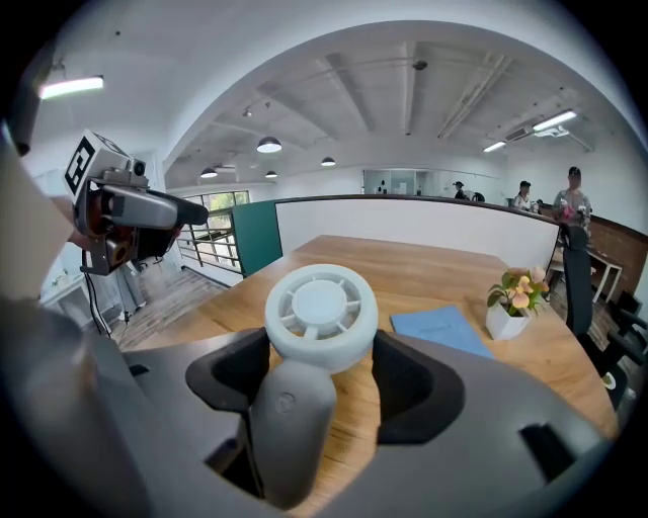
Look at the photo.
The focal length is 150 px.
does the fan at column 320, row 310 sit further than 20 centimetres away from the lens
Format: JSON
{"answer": false}
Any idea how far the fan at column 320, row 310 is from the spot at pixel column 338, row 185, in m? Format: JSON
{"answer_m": 6.809}
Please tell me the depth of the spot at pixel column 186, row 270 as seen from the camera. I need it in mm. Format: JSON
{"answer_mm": 2365}
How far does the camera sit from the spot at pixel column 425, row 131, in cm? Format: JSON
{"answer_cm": 412.2}
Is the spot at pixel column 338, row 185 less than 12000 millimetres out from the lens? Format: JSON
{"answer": true}
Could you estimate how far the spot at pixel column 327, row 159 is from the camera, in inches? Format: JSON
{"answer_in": 199.1}
